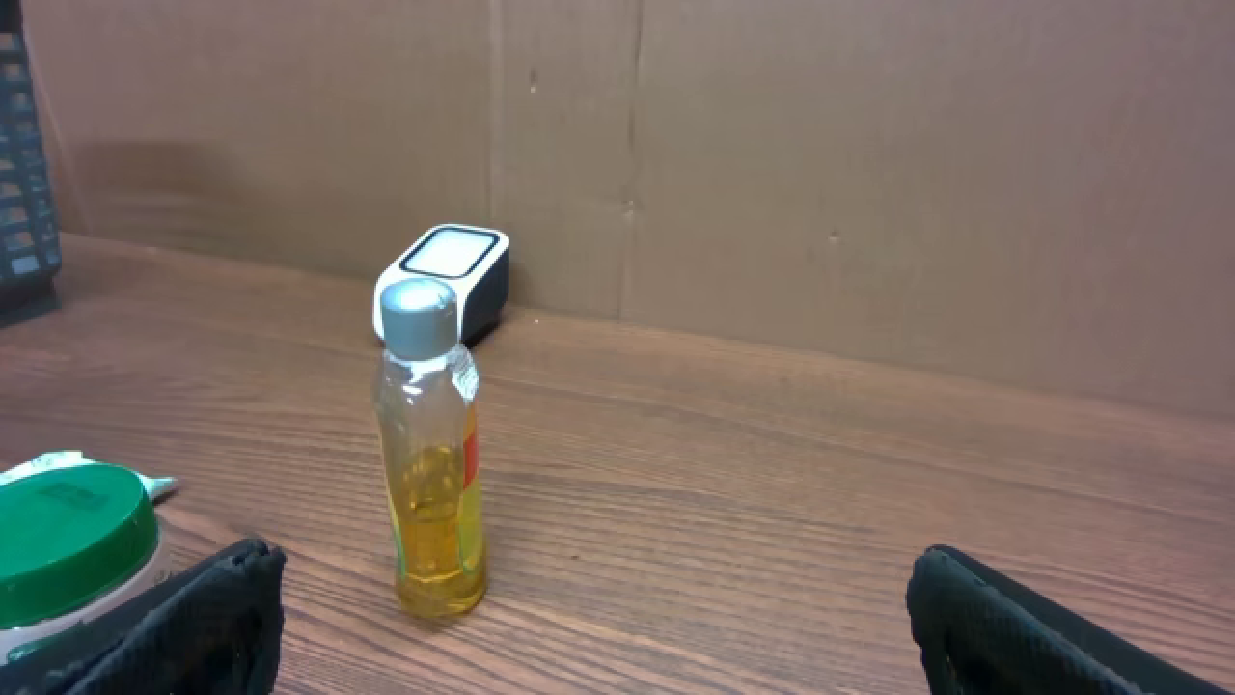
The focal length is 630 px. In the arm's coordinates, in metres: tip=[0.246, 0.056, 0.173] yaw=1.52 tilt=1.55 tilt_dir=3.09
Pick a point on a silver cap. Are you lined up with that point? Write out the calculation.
Silver cap: pixel (417, 300)
Spot straight below the gripper: below the image
Offset right in the image ≈ -0.078 m
Offset up in the image ≈ 0.165 m
Image right, in the arm's axes = (cos(yaw), sin(yaw)) = (cos(1.52), sin(1.52)) = (0.051, 0.999)
Image up, in the arm's axes = (-sin(yaw), cos(yaw)) = (-0.999, 0.051)
Move = offset right × image right + offset up × image up = -0.078 × (0.051, 0.999) + 0.165 × (-0.999, 0.051) = (-0.169, -0.070) m
New position = tip + move = (0.246, 0.056) + (-0.169, -0.070) = (0.077, -0.014) m
Distance to move = √((-0.169)² + (-0.070)²) = 0.183 m
Lined up (within 0.02 m)? 0.183 ≥ 0.02, so no
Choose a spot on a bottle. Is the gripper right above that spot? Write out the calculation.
Bottle: pixel (427, 385)
Spot straight below the gripper: below the image
Offset right in the image ≈ -0.075 m
Offset up in the image ≈ 0.158 m
Image right, in the arm's axes = (cos(yaw), sin(yaw)) = (cos(1.52), sin(1.52)) = (0.051, 0.999)
Image up, in the arm's axes = (-sin(yaw), cos(yaw)) = (-0.999, 0.051)
Move = offset right × image right + offset up × image up = -0.075 × (0.051, 0.999) + 0.158 × (-0.999, 0.051) = (-0.162, -0.067) m
New position = tip + move = (0.246, 0.056) + (-0.162, -0.067) = (0.084, -0.011) m
Distance to move = √((-0.162)² + (-0.067)²) = 0.175 m
Lined up (within 0.02 m)? 0.175 ≥ 0.02, so no
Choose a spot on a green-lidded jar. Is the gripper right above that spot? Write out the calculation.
Green-lidded jar: pixel (83, 549)
Spot straight below the gripper: below the image
Offset right in the image ≈ -0.188 m
Offset up in the image ≈ 0.101 m
Image right, in the arm's axes = (cos(yaw), sin(yaw)) = (cos(1.52), sin(1.52)) = (0.051, 0.999)
Image up, in the arm's axes = (-sin(yaw), cos(yaw)) = (-0.999, 0.051)
Move = offset right × image right + offset up × image up = -0.188 × (0.051, 0.999) + 0.101 × (-0.999, 0.051) = (-0.110, -0.183) m
New position = tip + move = (0.246, 0.056) + (-0.110, -0.183) = (0.136, -0.127) m
Distance to move = √((-0.110)² + (-0.183)²) = 0.214 m
Lined up (within 0.02 m)? 0.214 ≥ 0.02, so no
